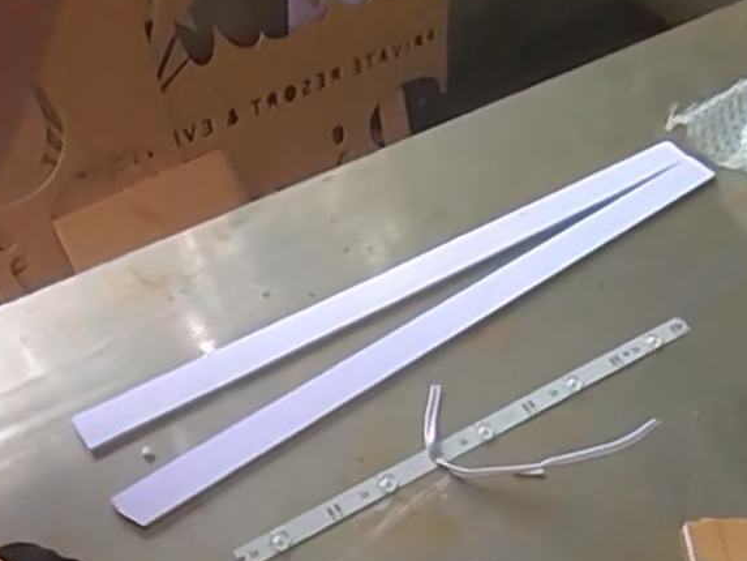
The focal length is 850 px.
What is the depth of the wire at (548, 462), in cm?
53.9
